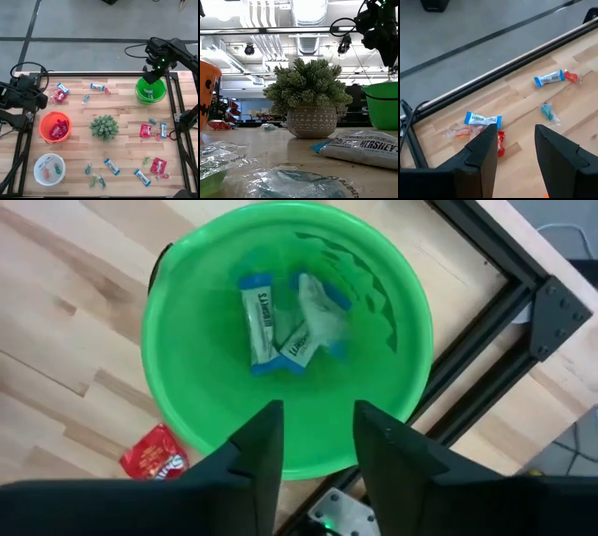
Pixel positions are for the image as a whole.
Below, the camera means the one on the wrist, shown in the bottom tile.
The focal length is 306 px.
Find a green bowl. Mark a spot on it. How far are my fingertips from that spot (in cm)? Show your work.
Where the fingertips would meet: at (327, 417), depth ≈ 10.9 cm
Green bowl: at (187, 402), depth ≈ 19.8 cm
Forward = object depth − fingertip depth = 19.8 − 10.9 = 8.9 cm
Right of the fingertips ≈ -8.2 cm
Down from the fingertips ≈ 0.5 cm
Distance = √(forward² + right² + down²) = √(8.9² + (-8.2)² + 0.5²) = 12.1 cm
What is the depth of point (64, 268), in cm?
28.2
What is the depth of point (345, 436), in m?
0.215
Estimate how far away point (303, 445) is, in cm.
21.7
